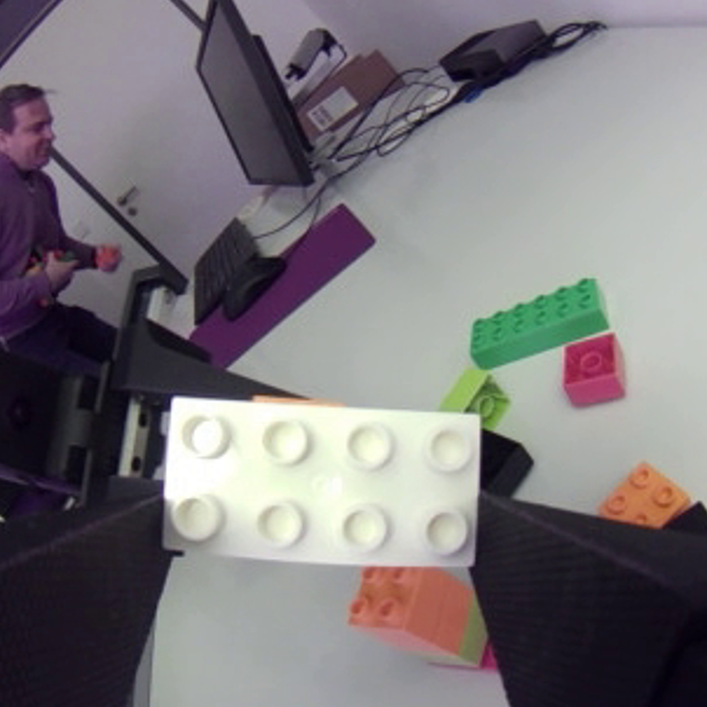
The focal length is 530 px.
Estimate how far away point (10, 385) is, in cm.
18.3
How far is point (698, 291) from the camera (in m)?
0.261
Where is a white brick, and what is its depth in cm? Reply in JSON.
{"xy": [324, 481], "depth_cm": 11.3}
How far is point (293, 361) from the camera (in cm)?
57.3
